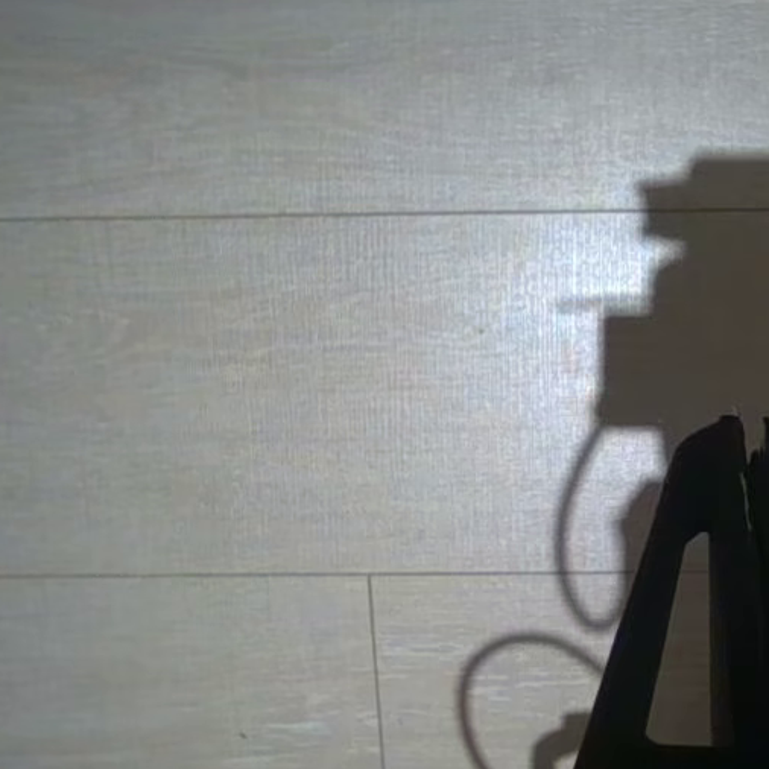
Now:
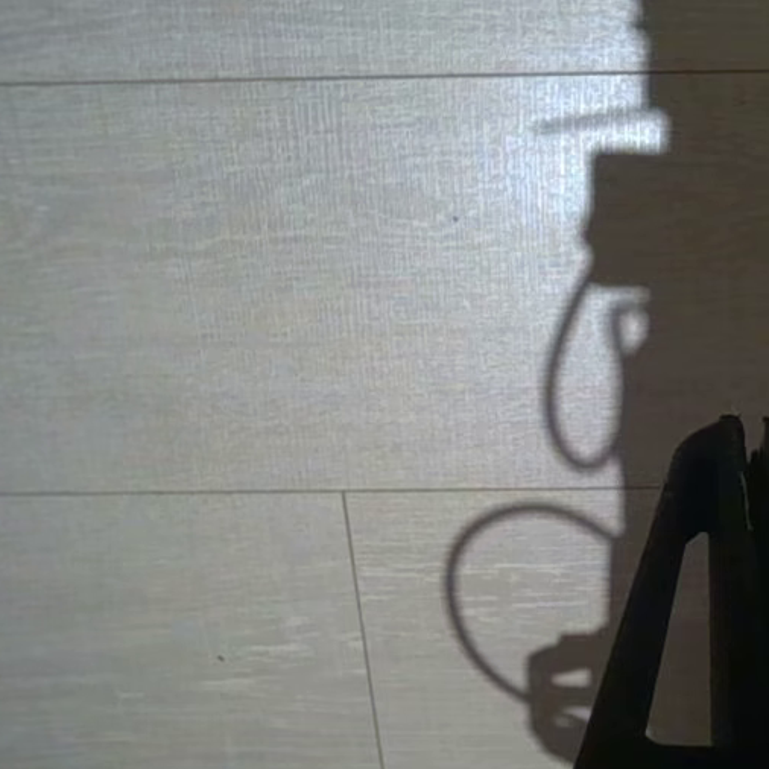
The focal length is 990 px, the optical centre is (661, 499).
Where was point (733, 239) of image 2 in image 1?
[720, 349]
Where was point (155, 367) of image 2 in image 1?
[208, 459]
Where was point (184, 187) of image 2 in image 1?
[248, 303]
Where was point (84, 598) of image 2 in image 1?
[120, 675]
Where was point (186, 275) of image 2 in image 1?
[243, 379]
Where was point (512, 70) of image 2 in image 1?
[534, 209]
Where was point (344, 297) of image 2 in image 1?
[380, 398]
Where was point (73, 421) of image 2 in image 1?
[129, 508]
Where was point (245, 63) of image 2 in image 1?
[309, 201]
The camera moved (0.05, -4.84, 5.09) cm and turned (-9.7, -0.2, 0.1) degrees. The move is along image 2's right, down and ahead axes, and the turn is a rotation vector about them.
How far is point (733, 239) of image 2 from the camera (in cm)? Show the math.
Same point in image 1: (720, 349)
Lens distortion: small
With the camera's turn undone = (720, 349) rotated by (9.7, 0.2, -0.1) degrees = (726, 171)
Disparity in y = 171 - 239 = -68 px
Pixels from centre = 171 - 499 = -328 px
Depth = (focal length · move down - pixels from centre · move ahead) / disparity = (990 · (-4.84) - (-328) · 5.09) / (-68) = (-4791.6 - (-1669.52)) / (-68) = -3122.08 / (-68) = 45.9 cm
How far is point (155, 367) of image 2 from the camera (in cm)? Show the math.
Same point in image 1: (208, 459)
Lens distortion: small
With the camera's turn undone = (208, 459) rotated by (9.7, 0.2, -0.1) degrees = (202, 289)
Disparity in y = 289 - 367 = -78 px
Pixels from centre = 289 - 499 = -210 px
Depth = (focal length · move down - pixels from centre · move ahead) / disparity = (990 · (-4.84) - (-210) · 5.09) / (-78) = (-4791.6 - (-1068.9)) / (-78) = -3722.7 / (-78) = 47.7 cm
